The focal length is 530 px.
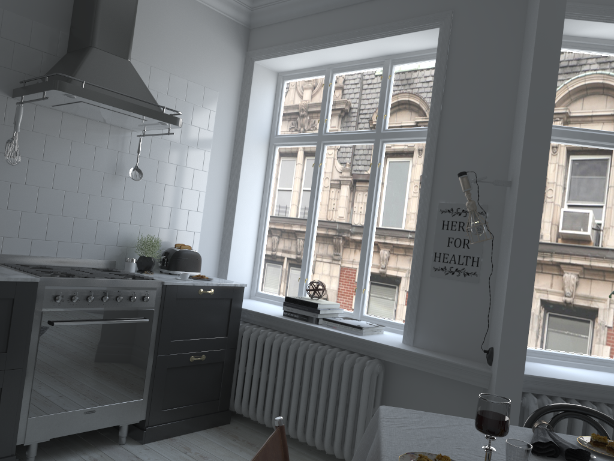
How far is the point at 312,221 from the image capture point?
4354 millimetres

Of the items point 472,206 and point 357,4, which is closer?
point 472,206

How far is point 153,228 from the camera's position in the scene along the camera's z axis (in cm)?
402

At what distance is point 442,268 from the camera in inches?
127

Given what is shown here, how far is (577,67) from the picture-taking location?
3345 millimetres

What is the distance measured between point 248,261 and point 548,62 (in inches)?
112

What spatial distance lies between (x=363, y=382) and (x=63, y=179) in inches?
91.2

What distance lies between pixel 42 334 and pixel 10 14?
1.90 meters

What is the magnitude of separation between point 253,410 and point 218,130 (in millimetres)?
2232

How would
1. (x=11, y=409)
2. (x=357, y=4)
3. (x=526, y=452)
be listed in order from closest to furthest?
(x=526, y=452) → (x=11, y=409) → (x=357, y=4)

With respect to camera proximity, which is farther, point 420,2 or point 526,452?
point 420,2

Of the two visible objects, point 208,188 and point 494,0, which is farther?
point 208,188

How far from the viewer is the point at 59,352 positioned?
292 cm

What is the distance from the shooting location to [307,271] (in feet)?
14.3

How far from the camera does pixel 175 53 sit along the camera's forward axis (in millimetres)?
4045

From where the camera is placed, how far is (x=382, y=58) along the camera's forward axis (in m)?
4.06

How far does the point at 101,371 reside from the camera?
3.12 metres

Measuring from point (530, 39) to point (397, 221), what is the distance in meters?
1.50

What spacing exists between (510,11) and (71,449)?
3.66 metres

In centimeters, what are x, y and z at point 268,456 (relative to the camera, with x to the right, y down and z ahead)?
(-11, 64, 151)

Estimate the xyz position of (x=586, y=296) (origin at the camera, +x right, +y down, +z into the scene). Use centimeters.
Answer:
(173, 41, 330)

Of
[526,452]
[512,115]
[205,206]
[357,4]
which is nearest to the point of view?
[526,452]

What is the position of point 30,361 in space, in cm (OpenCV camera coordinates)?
(-146, 69, 281)
